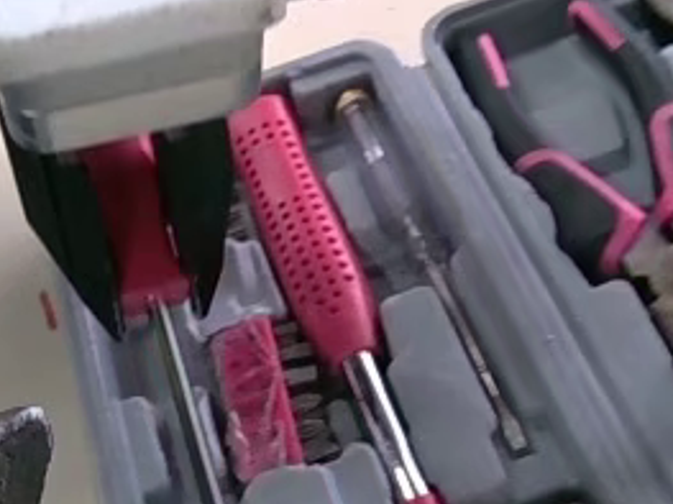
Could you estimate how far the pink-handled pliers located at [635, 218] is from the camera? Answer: 26.1 centimeters
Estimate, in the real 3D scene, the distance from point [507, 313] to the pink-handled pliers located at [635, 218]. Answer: 4.3 centimeters
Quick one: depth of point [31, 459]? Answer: 9.7 centimeters
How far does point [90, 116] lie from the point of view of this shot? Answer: 16.3 centimeters
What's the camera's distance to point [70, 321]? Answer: 27.3 centimeters
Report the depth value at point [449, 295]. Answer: 26.2 centimeters
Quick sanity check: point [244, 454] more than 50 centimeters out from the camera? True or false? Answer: false
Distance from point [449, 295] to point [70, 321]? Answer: 10.3 centimeters
